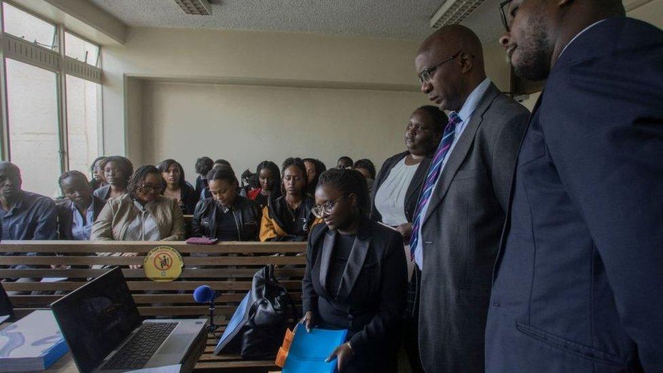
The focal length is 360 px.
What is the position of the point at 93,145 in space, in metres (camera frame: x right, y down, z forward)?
(-3.79, -0.66, 5.77)

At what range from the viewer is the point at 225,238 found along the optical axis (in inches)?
117

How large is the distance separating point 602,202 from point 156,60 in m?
6.55

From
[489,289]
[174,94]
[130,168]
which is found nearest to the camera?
[489,289]

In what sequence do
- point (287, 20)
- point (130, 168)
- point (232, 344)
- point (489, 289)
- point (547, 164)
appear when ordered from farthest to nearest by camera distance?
point (287, 20) → point (130, 168) → point (232, 344) → point (489, 289) → point (547, 164)

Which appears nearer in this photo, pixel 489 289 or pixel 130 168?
pixel 489 289

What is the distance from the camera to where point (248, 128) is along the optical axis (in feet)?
21.8

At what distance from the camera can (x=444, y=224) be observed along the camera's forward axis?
1135 mm

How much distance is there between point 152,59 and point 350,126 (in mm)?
3516

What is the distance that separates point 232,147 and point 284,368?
220 inches

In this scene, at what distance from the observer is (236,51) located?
235 inches

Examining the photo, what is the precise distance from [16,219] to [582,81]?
12.2 feet

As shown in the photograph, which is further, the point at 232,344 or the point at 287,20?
the point at 287,20

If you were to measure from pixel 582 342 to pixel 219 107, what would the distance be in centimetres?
669

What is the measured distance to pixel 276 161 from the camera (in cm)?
680

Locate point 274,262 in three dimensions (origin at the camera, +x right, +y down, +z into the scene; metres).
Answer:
(-0.33, 0.43, 2.07)

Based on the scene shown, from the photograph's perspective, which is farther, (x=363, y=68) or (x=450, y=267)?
(x=363, y=68)

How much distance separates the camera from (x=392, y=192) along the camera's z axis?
2.26 metres

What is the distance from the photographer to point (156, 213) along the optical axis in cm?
284

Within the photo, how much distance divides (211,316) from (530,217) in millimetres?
1651

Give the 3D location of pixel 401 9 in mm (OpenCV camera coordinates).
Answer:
(985, -2485, 5078)

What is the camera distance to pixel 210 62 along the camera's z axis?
5.93 m

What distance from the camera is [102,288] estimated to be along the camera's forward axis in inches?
54.7
